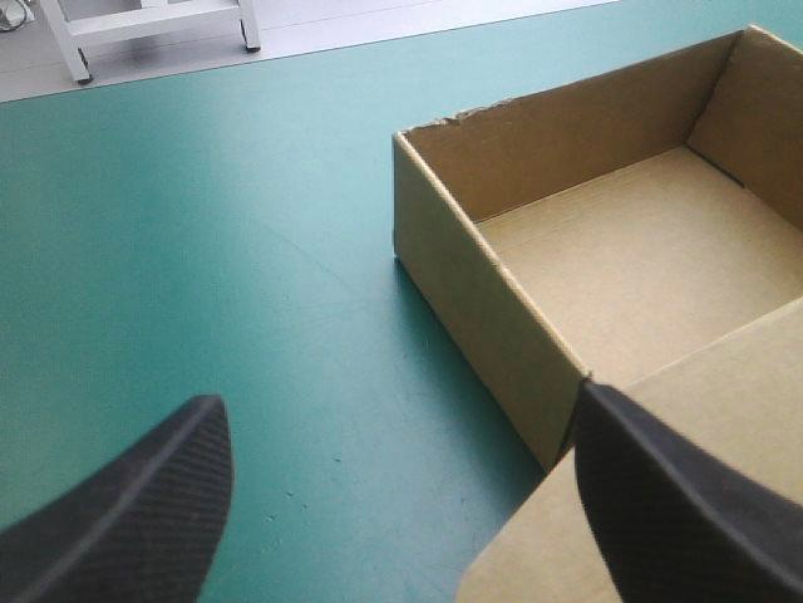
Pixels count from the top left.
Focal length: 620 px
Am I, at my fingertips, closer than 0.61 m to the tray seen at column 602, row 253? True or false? True.
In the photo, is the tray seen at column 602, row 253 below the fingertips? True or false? False.
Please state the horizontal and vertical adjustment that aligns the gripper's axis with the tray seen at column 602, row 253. 0.144 m to the right and 0.069 m down.
